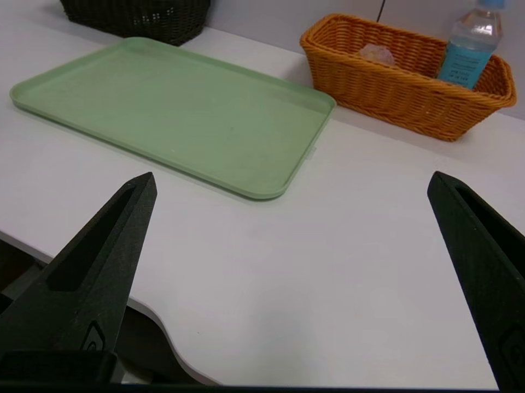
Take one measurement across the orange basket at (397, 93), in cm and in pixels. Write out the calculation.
Physical size ~ 25.9 cm
Edge pixels: (305, 51), (503, 107)
Size in pixels = sqrt((503 - 305)**2 + (107 - 51)**2) = 206 px
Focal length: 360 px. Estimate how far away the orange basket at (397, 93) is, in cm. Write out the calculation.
Depth = focal length * physical size / size in pixels = 360 * 25.9 / 206 = 45.3 cm
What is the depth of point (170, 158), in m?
0.405
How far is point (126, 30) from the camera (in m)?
0.616
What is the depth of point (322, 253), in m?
0.332
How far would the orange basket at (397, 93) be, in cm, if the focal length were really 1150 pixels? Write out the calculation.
Depth = focal length * physical size / size in pixels = 1150 * 25.9 / 206 = 144.6 cm
